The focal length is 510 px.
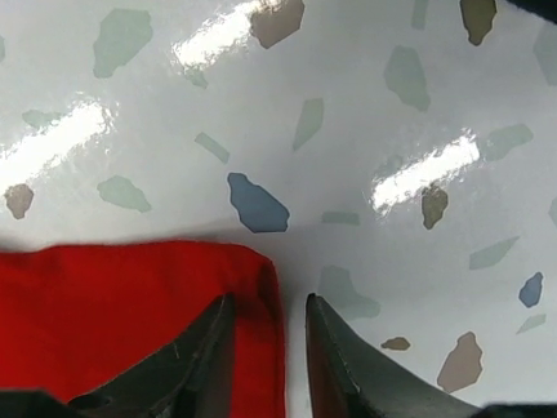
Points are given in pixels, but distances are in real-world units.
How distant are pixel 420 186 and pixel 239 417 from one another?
0.305ft

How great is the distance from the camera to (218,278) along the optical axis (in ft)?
0.487

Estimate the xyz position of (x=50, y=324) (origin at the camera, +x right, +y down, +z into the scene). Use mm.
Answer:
(-70, 36, 153)

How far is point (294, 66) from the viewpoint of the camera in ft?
0.436

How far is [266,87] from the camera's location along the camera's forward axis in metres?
0.135

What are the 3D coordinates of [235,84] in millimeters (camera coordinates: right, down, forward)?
(-11, -32, 135)

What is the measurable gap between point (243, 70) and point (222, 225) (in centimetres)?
4.3

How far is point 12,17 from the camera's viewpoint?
5.21 inches

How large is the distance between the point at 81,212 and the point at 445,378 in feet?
0.404

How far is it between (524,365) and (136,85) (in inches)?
5.59

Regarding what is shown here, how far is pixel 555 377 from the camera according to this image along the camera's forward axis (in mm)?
156

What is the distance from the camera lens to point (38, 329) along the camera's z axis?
15.3 cm

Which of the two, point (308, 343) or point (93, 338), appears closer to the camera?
point (308, 343)

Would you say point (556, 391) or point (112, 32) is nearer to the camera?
point (112, 32)

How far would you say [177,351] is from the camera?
0.098m

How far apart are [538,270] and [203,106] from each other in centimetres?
10.6

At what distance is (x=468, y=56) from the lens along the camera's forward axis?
130mm

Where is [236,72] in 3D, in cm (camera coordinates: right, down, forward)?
(-1.1, -3.5, 13.4)

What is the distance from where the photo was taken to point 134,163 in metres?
0.142

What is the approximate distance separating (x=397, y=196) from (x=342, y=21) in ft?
0.157

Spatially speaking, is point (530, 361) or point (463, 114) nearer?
point (463, 114)
